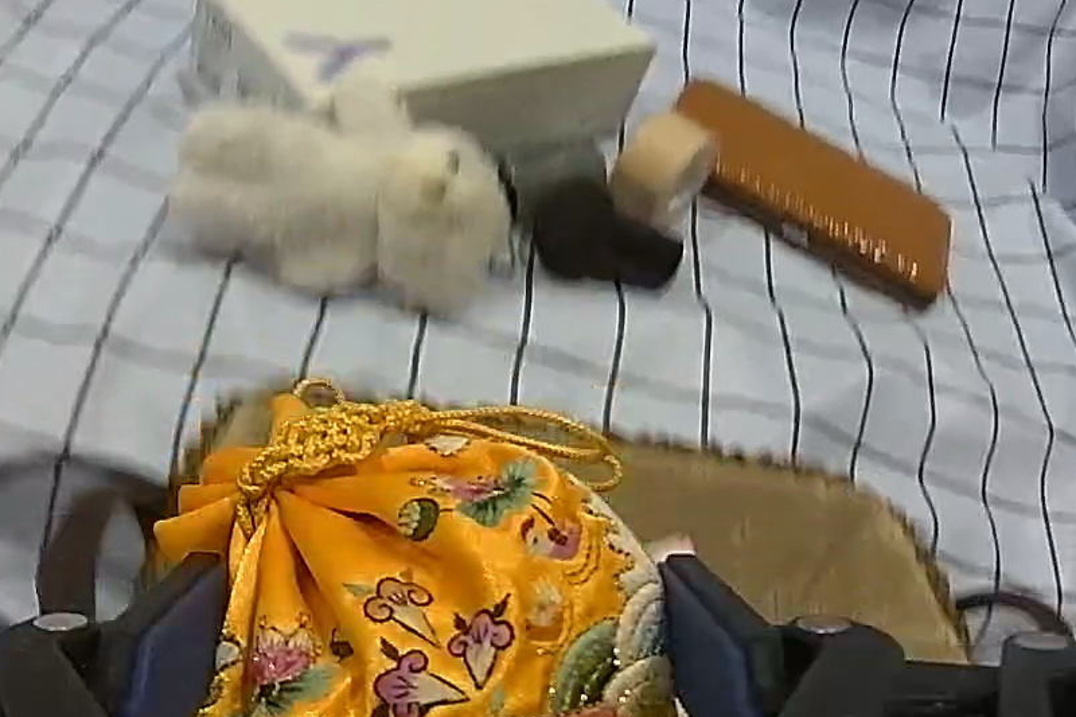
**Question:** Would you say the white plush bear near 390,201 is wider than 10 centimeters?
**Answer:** no

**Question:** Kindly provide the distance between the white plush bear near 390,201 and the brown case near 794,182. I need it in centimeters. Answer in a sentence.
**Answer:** The Euclidean distance from the white plush bear near 390,201 to the brown case near 794,182 measures 21.4 centimeters.

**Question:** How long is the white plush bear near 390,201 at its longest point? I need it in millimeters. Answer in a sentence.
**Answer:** A ruler laid along the white plush bear near 390,201 would read about 111 millimeters.

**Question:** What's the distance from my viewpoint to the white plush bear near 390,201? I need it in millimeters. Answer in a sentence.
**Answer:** The white plush bear near 390,201 is at a depth of 314 millimeters.

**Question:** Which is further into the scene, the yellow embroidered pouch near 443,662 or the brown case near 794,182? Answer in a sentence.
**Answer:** From the camera's viewpoint, the farther of the yellow embroidered pouch near 443,662 and the brown case near 794,182 is the brown case.

